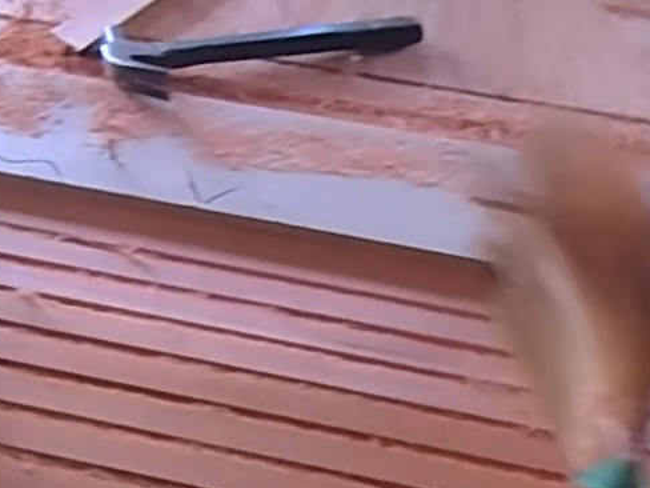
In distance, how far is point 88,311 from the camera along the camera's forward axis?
0.66 meters

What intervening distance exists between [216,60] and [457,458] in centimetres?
45.9

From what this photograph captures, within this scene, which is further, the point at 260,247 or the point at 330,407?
the point at 260,247

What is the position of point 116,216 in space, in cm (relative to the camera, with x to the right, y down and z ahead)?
(-18.0, -2.4, 70.9)

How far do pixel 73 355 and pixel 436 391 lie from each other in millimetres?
280

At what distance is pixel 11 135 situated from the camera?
74.5cm

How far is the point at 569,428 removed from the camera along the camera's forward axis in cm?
61.2

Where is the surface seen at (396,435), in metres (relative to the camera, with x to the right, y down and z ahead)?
(0.052, 0.141, 0.610)

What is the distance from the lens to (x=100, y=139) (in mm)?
747

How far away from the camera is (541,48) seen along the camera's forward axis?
90.3 cm

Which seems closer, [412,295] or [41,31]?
[412,295]

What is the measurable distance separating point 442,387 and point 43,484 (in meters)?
0.30

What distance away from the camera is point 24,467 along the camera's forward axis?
57.2 centimetres

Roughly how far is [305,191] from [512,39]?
1.125 feet

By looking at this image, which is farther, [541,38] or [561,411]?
[541,38]

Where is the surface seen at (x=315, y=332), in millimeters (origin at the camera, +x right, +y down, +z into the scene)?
(-8, 71, 661)

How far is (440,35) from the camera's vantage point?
36.04 inches

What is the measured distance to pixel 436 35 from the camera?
90.8 cm

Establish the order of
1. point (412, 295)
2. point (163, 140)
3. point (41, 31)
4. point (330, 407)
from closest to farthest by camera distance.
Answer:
point (330, 407) → point (412, 295) → point (163, 140) → point (41, 31)

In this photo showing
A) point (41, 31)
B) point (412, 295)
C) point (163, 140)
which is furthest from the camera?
point (41, 31)

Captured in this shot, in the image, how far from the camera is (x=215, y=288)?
0.68 meters

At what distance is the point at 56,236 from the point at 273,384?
0.23 metres

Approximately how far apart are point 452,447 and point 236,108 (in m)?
0.38
